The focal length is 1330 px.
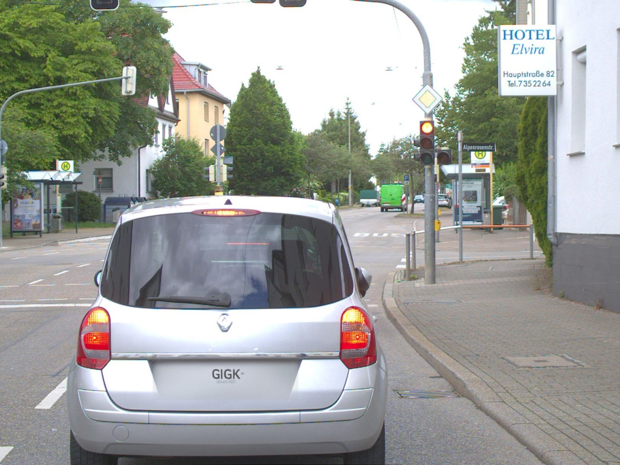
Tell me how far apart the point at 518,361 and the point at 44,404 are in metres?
4.42

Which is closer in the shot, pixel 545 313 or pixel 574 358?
pixel 574 358

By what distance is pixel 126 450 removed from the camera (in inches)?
254

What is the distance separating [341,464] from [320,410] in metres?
0.35

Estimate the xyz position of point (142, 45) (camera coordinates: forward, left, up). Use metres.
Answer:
(71.02, 8.97, 9.96)

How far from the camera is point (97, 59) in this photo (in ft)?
217

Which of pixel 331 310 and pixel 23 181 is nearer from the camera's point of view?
pixel 331 310

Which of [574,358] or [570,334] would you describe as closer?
[574,358]

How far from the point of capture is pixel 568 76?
1903cm

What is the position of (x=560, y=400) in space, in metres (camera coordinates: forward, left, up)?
(10.02, -1.88, -1.25)

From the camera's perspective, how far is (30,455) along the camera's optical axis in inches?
320

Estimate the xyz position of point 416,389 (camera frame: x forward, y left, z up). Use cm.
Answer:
(1123, -90, -131)

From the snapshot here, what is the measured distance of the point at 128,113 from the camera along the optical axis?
68.1 meters

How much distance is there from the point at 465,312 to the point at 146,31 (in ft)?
186

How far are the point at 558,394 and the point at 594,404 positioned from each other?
1.41 ft

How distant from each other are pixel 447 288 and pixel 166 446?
56.5 feet

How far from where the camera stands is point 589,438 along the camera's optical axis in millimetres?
8467

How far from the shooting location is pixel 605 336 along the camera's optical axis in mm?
14041

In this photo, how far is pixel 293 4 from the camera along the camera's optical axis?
24.1 meters

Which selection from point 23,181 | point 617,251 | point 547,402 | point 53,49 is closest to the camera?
point 547,402

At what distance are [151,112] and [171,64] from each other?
281cm

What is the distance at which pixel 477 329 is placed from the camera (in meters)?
15.3

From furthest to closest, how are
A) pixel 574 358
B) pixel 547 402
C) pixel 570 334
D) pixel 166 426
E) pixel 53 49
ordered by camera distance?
pixel 53 49
pixel 570 334
pixel 574 358
pixel 547 402
pixel 166 426
